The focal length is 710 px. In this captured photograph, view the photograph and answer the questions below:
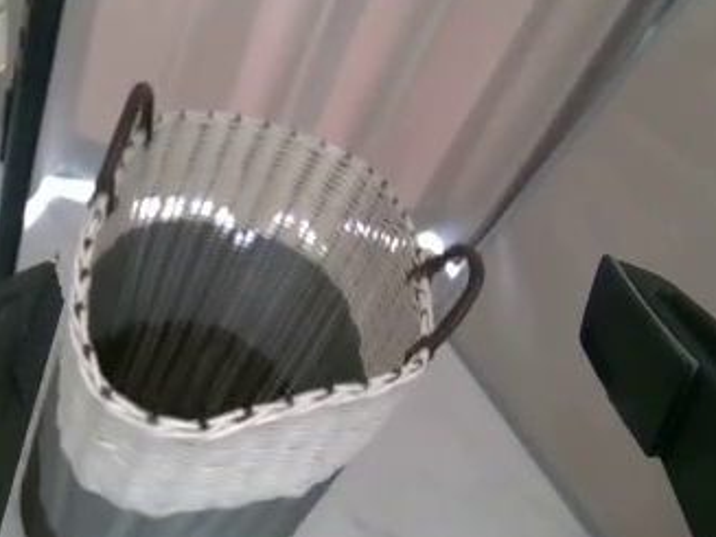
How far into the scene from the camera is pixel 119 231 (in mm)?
744

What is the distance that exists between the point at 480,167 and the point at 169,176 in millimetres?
1062

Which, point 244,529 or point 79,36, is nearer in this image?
point 244,529

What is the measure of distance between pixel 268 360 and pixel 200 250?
0.616 feet

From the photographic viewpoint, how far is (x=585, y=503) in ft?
4.081

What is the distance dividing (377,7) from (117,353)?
2.836 feet

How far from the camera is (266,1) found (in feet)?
4.164

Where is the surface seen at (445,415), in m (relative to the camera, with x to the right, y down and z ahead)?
(0.157, 0.269, 1.305)

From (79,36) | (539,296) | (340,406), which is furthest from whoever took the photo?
(539,296)

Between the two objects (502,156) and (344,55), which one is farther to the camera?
(502,156)

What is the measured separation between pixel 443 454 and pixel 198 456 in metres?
0.795

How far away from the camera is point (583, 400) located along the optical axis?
50.56 inches

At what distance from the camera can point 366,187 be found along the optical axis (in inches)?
34.88

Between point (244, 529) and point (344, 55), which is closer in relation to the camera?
point (244, 529)

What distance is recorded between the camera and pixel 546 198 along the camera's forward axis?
1.426 meters

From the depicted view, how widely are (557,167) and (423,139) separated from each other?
1.095 feet

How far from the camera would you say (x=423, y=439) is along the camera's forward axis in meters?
1.221

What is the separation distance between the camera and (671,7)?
4.444 ft

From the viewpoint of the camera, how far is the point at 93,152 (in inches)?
52.53

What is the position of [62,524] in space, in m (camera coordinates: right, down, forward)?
(-0.271, 0.236, 0.611)

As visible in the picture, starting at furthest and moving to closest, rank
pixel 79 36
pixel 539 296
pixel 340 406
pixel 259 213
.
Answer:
pixel 539 296
pixel 79 36
pixel 259 213
pixel 340 406

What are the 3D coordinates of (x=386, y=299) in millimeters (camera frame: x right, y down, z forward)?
(30, 34, 787)

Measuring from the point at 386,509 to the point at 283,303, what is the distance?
14.19 inches
